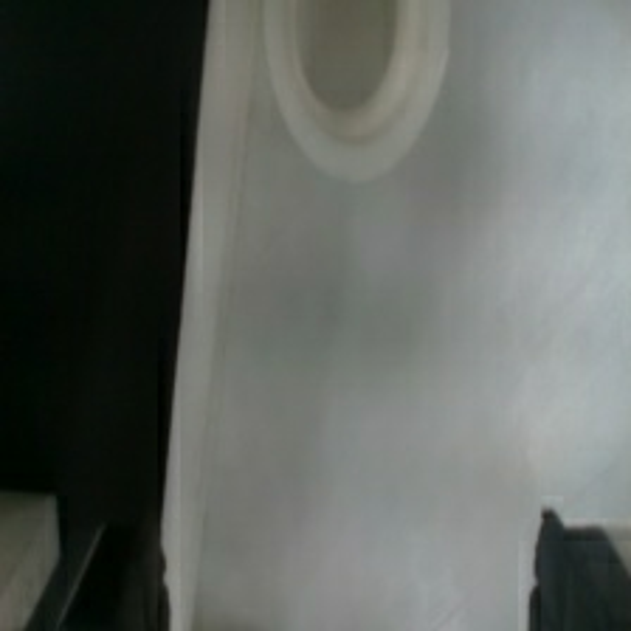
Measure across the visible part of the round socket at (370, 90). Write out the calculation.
Physical size ≈ 4.0 cm
Edges: (274, 90), (438, 90)
Size in the image = 438 - 274 = 164 px
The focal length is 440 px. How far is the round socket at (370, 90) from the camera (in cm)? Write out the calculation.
Distance = focal length × physical size / size in the image = 440 × 4.0 / 164 = 10.7 cm
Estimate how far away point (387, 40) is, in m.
0.106
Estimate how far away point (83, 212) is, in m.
0.112
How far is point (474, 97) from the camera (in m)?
0.108
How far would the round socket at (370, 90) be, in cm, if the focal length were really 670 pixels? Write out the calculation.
Distance = focal length × physical size / size in the image = 670 × 4.0 / 164 = 16.3 cm
